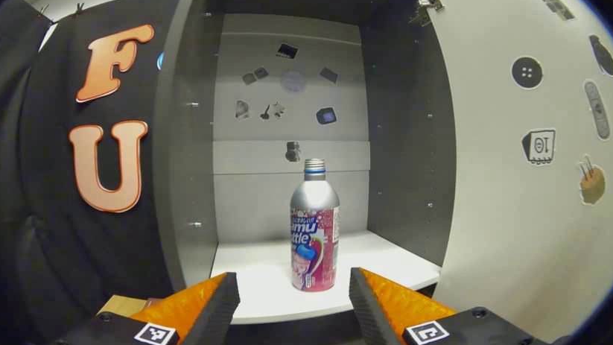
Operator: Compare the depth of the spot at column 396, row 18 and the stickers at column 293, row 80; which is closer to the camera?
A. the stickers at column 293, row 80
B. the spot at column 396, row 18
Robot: B
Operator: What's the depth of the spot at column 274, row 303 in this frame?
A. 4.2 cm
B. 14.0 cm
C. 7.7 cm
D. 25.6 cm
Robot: D
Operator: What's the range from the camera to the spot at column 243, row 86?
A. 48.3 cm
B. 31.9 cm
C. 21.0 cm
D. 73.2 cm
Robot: A
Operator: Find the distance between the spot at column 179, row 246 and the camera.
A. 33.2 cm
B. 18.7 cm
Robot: B
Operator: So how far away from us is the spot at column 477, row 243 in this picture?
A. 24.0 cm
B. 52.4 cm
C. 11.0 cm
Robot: A
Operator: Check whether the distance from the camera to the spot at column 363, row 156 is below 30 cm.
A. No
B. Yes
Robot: A
